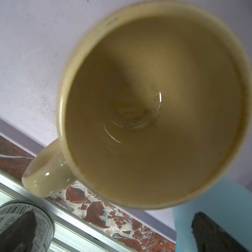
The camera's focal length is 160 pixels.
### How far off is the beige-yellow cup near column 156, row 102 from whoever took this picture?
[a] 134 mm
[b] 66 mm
[a]

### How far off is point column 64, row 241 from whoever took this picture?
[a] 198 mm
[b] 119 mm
[a]

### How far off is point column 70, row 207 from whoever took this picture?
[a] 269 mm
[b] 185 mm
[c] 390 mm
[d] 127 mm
[b]

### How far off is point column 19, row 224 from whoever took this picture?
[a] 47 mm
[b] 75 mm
[b]

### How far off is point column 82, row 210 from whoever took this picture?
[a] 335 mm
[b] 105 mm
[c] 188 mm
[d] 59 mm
[c]

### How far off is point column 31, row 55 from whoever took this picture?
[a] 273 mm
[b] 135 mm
[b]

